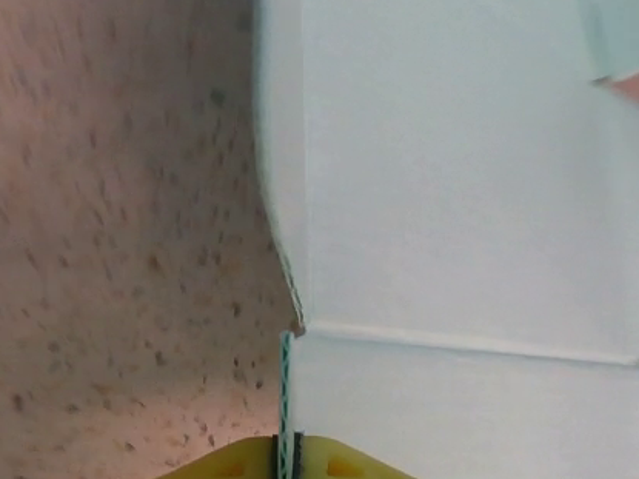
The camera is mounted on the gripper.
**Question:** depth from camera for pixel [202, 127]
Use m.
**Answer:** 0.169

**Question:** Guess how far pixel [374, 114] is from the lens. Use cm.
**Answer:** 17.7

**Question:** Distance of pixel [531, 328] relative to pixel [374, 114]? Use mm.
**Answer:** 81

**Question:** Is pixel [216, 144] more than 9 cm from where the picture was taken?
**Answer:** Yes.

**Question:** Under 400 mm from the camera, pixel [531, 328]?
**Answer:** Yes.

